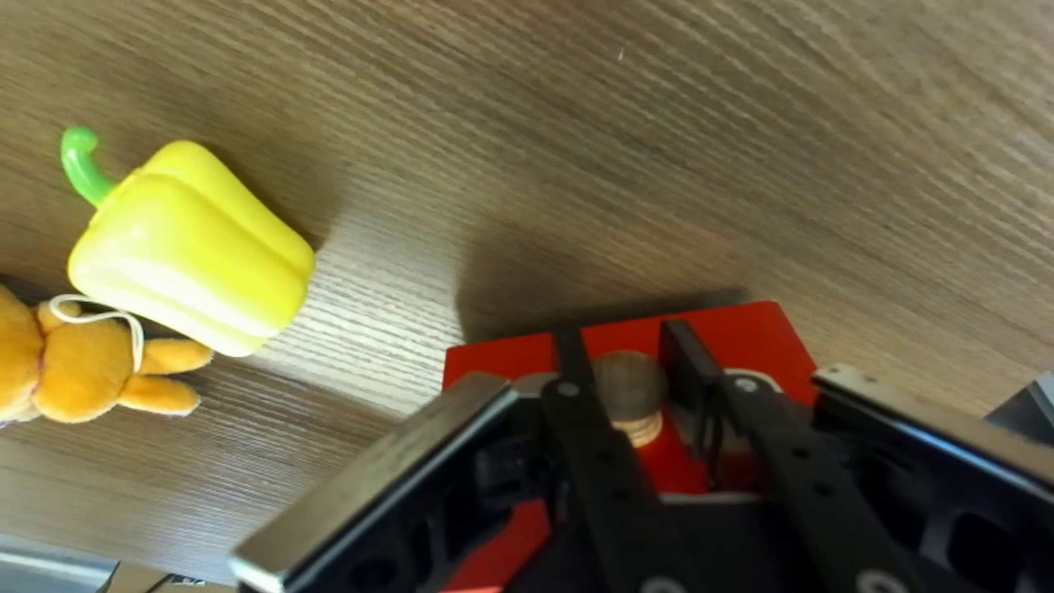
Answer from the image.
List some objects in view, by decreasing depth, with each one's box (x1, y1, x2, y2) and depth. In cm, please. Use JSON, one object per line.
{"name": "orange plush toy", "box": [0, 285, 212, 423], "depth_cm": 19.6}
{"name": "yellow toy bell pepper", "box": [62, 128, 315, 357], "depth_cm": 16.3}

